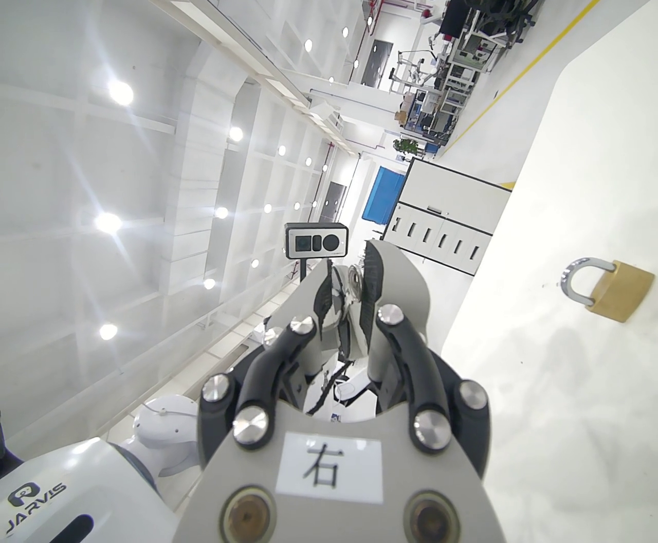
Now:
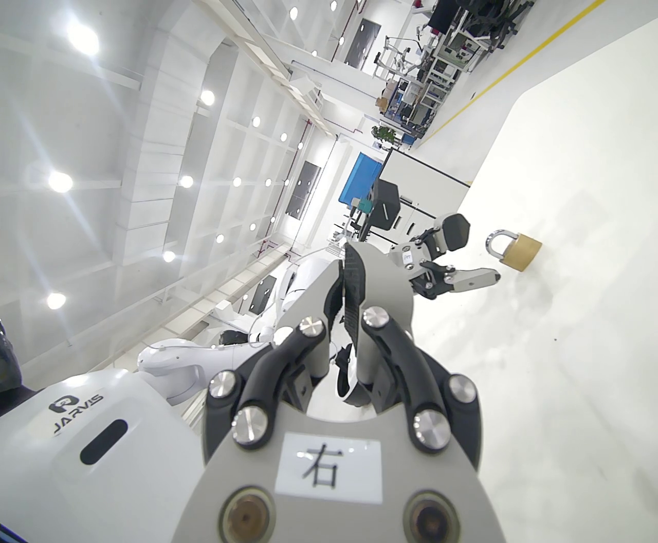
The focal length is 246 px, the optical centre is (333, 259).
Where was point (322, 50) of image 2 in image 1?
[338, 75]
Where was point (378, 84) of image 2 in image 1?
[395, 99]
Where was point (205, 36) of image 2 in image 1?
[228, 78]
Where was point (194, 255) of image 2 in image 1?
[232, 281]
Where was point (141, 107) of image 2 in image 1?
[175, 150]
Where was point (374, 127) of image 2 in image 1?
[395, 141]
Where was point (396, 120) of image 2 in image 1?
[417, 131]
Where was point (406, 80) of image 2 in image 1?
[424, 91]
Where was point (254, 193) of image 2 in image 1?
[284, 217]
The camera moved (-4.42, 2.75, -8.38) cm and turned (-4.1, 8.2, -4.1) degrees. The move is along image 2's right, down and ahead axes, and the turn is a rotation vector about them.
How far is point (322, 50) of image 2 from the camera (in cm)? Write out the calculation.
Same point in image 1: (338, 75)
Lens distortion: too large to triangulate
Estimated depth ≈ 523.8 cm
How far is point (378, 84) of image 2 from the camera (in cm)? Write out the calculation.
Same point in image 1: (395, 99)
Lens distortion: small
Without the rotation = (395, 99) rotated by (4.1, -8.2, 4.1) degrees = (373, 82)
Disparity in x = 373 - 378 = -5 px, too small to triangulate
Estimated depth ≈ 480.7 cm
